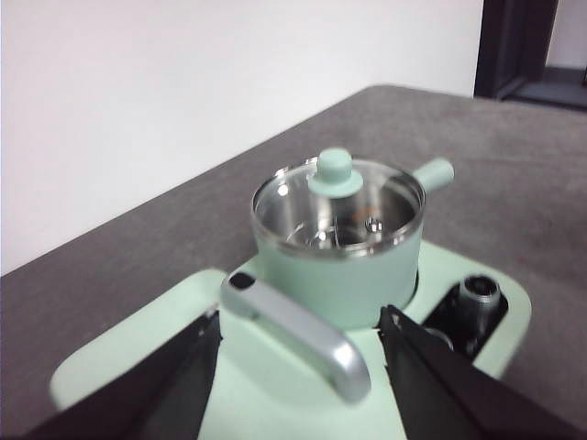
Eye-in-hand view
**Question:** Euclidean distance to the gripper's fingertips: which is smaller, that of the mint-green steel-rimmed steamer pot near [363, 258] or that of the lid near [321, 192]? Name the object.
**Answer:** The mint-green steel-rimmed steamer pot

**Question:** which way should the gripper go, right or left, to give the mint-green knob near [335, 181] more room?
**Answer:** Left

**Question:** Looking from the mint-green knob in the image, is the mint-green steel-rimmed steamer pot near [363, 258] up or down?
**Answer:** Down

